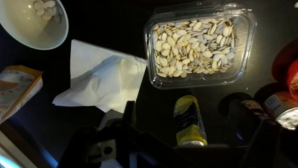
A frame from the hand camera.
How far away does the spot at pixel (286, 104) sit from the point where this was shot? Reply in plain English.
Roughly 40.0 centimetres.
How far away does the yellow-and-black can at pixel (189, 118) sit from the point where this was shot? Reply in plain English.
Roughly 37.0 centimetres.
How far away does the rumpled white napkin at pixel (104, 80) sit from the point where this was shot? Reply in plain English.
Roughly 39.4 centimetres.
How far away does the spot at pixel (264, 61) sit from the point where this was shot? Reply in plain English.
Roughly 39.0 centimetres.
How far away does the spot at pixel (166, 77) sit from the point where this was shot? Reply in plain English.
Roughly 36.1 centimetres.
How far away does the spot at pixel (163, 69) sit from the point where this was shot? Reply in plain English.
Roughly 34.8 centimetres.
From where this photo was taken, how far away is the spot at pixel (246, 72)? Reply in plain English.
It's 40.8 centimetres away.
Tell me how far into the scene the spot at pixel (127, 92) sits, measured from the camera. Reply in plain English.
42.6 centimetres.
